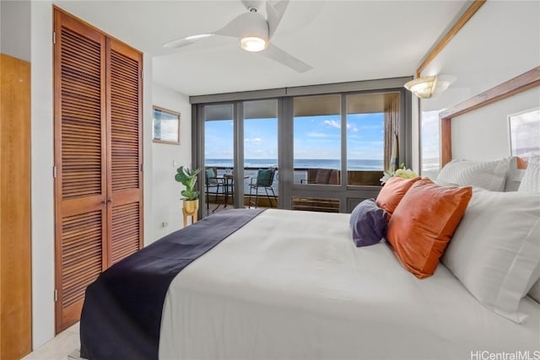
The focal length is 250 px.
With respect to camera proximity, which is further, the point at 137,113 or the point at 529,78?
the point at 137,113

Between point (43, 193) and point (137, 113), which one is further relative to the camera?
point (137, 113)

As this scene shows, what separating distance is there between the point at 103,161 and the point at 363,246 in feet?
7.59

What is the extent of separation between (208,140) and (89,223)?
2894 mm

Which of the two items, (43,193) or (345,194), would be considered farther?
(345,194)

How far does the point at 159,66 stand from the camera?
321 cm

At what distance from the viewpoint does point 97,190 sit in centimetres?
228

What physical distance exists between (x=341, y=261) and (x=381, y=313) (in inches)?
16.2

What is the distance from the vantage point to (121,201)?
8.34ft

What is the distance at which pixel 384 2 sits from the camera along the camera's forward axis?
194 centimetres

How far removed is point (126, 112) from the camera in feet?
8.51

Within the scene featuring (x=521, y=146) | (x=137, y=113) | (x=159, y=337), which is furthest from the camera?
(x=137, y=113)

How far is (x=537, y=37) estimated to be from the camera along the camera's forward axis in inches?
49.7

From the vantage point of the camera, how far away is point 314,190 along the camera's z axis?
4.27m

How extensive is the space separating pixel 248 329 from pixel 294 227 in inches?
41.7

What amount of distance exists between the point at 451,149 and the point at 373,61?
58.2 inches

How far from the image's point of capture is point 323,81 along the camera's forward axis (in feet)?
12.5

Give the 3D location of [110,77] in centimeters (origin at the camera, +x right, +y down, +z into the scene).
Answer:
(-150, -97, 237)

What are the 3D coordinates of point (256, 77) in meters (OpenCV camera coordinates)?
(-0.19, -1.48, 3.66)

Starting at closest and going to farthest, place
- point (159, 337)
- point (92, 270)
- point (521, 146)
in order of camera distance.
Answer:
point (159, 337), point (521, 146), point (92, 270)

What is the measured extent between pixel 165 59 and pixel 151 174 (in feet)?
4.50

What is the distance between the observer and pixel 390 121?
3945 millimetres

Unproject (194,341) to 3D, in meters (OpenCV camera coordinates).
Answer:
(-0.32, 0.68, 1.06)
